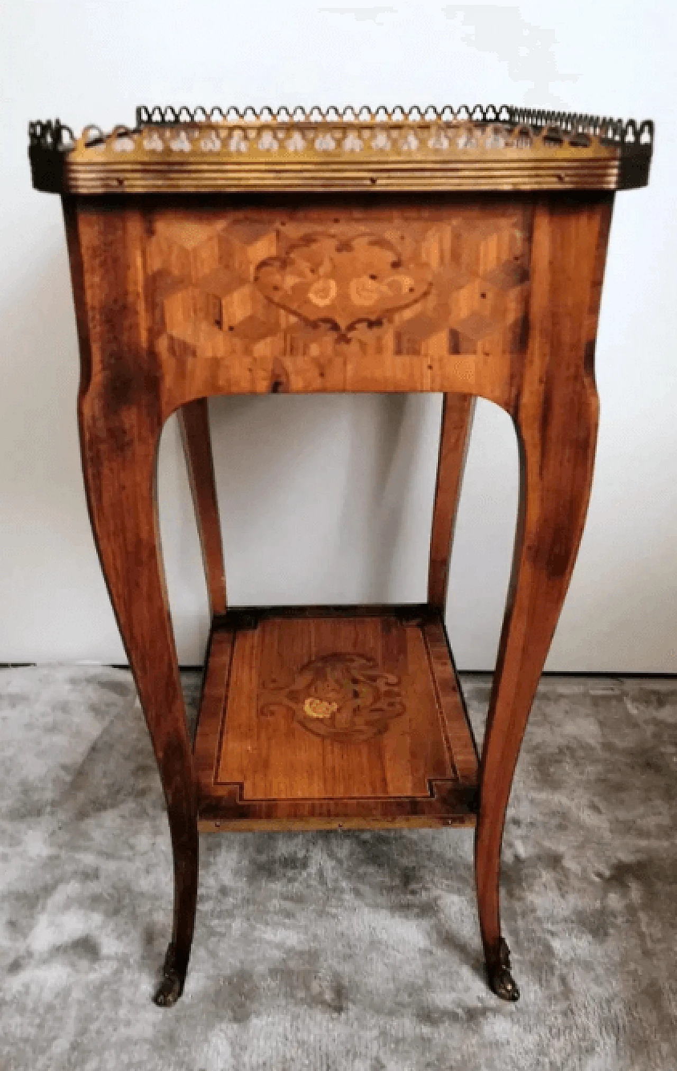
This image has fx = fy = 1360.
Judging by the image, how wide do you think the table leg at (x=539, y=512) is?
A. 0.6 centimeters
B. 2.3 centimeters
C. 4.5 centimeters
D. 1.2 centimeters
C.
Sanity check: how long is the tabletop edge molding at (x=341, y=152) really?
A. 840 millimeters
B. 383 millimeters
B.
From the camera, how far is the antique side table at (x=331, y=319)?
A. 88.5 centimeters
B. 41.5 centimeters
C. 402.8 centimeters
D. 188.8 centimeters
A.
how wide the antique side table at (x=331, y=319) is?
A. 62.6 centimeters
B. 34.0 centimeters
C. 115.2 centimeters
B.
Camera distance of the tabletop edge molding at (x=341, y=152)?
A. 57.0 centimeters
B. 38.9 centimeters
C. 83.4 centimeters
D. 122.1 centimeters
C.
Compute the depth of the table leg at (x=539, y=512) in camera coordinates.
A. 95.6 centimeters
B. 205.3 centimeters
A.
